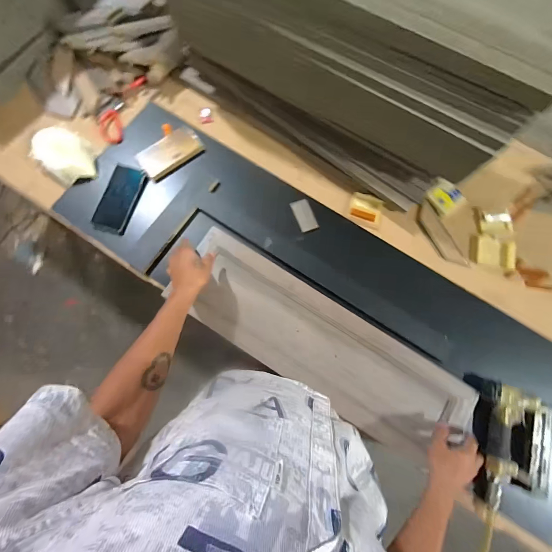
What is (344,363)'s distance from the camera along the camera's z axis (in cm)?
60.6

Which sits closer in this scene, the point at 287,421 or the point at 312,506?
the point at 312,506

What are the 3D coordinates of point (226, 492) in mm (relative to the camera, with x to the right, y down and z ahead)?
(-34, 151, 195)

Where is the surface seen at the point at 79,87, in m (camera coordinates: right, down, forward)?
(-0.497, -0.476, 0.722)

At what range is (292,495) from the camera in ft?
0.73

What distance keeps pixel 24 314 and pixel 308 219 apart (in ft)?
4.91

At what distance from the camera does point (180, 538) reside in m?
0.17

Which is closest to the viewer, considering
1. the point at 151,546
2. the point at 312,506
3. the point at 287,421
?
the point at 151,546

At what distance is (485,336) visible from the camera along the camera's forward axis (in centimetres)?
64.9

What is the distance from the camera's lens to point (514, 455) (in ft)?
1.87

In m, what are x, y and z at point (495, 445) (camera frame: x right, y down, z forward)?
(0.445, 0.344, 0.578)

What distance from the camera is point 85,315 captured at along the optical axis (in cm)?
142.8

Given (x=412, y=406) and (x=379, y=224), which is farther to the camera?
(x=379, y=224)

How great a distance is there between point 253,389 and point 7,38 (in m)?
0.97

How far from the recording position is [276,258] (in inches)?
24.56

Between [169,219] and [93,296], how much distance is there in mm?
1018

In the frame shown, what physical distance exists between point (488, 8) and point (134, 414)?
79.4 cm

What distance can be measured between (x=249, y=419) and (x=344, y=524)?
12.5 cm

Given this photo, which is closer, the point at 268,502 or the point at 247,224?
the point at 268,502

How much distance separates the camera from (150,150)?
0.69 meters

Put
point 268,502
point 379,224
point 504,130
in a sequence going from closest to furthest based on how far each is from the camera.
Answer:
point 268,502 < point 504,130 < point 379,224

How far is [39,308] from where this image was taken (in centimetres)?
139.3

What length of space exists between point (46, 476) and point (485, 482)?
0.74 metres
